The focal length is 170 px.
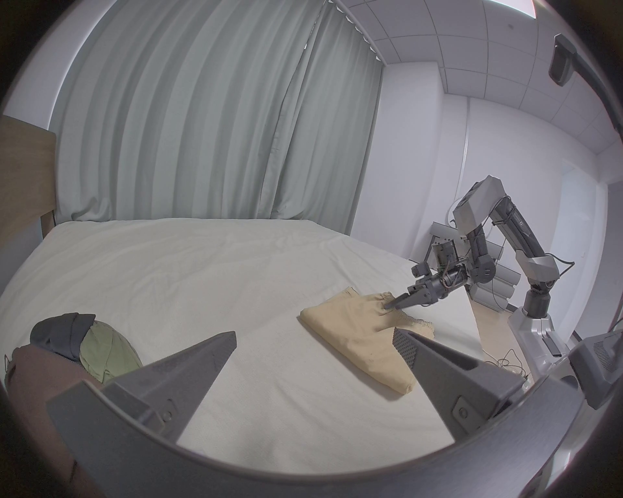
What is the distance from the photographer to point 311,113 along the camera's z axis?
1.208 m

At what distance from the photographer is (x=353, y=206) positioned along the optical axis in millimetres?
2151

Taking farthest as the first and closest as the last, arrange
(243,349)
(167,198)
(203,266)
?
1. (167,198)
2. (203,266)
3. (243,349)

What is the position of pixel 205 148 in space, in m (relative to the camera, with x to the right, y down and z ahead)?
(-0.642, -0.609, 0.821)

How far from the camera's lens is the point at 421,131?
5.164 ft

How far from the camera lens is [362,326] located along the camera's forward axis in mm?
331

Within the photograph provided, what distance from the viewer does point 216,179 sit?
0.962m

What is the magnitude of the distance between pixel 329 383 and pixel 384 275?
0.561 metres

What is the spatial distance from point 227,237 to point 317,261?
0.431 metres

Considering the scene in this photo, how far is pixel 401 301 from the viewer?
1.211ft

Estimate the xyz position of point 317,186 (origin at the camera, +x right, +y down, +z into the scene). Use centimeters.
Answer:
(5.9, -62.8, 162.9)

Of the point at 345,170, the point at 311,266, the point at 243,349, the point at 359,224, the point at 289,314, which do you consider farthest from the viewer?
the point at 359,224

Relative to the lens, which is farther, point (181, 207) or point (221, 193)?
point (221, 193)

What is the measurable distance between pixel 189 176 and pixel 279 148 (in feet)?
2.218

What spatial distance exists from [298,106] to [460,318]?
5.410ft

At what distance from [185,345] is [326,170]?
171.9 centimetres

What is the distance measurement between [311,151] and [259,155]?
1.632ft

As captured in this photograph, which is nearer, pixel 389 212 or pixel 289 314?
pixel 289 314

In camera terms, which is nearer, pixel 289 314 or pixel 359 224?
pixel 289 314

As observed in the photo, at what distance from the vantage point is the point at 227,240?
0.699m

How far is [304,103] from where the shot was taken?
112.6 cm

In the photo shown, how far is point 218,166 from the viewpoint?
3.066ft

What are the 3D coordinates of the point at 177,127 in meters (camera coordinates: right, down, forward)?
(-0.749, -0.681, 0.651)
